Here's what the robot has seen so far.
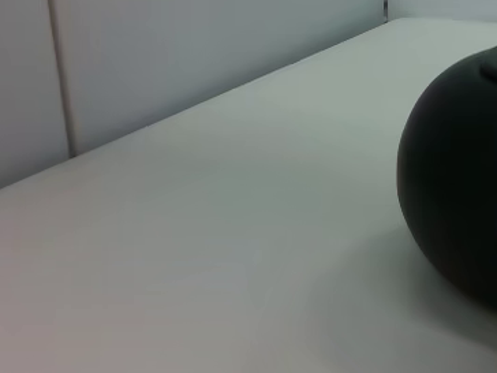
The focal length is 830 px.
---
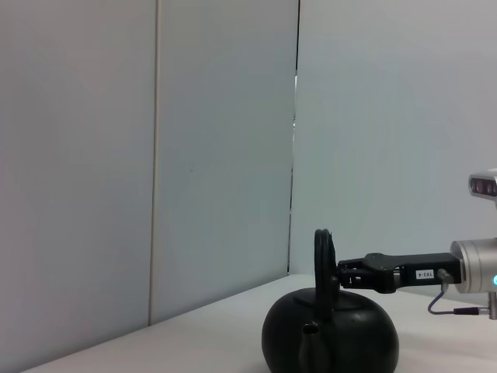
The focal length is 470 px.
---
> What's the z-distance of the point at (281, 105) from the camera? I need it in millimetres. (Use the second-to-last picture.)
From the lens, the point at (281, 105) is about 554 millimetres away.
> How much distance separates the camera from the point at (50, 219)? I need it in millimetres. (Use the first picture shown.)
The point at (50, 219) sits 413 millimetres from the camera.
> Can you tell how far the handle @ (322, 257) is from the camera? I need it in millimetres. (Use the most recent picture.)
The range from the camera to the handle @ (322, 257) is 439 millimetres.
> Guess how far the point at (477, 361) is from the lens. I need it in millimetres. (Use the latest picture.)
From the look of it, the point at (477, 361) is 547 millimetres from the camera.
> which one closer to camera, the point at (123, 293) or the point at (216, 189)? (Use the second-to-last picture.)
Between the point at (123, 293) and the point at (216, 189), the one that comes first in depth is the point at (123, 293).
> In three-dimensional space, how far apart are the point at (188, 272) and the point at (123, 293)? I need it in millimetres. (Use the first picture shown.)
The straight-line distance between the point at (188, 272) and the point at (123, 293) is 28 millimetres.
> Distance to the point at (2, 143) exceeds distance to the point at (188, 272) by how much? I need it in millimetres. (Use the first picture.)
Measured from the camera, the point at (2, 143) sits behind the point at (188, 272) by 96 millimetres.
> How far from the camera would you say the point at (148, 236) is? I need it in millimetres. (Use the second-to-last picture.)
The point at (148, 236) appears at a camera distance of 387 millimetres.
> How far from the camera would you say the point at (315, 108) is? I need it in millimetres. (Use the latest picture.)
The depth of the point at (315, 108) is 934 millimetres.
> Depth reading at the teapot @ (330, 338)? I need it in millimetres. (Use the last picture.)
The teapot @ (330, 338) lies at roughly 413 millimetres from the camera.
